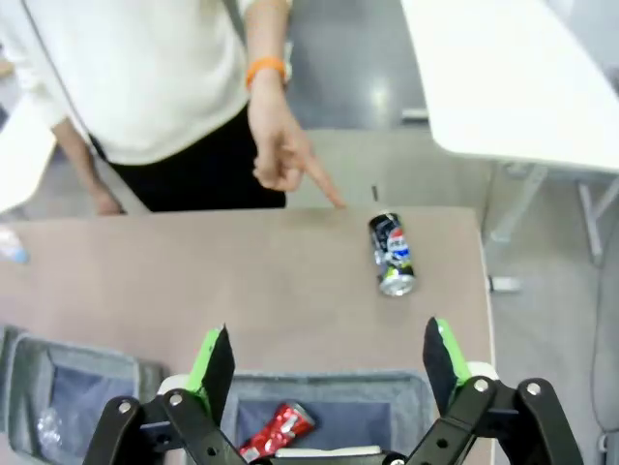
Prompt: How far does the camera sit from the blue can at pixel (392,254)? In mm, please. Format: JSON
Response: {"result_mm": 482}

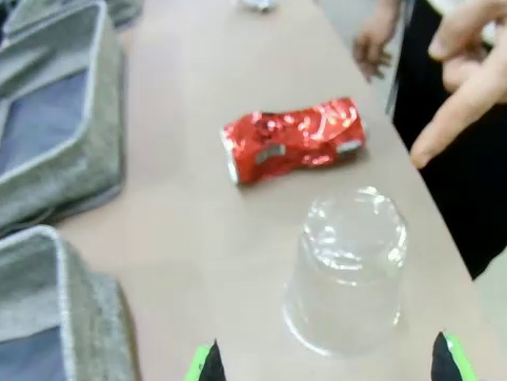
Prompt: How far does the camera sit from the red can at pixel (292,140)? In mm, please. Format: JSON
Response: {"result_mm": 319}

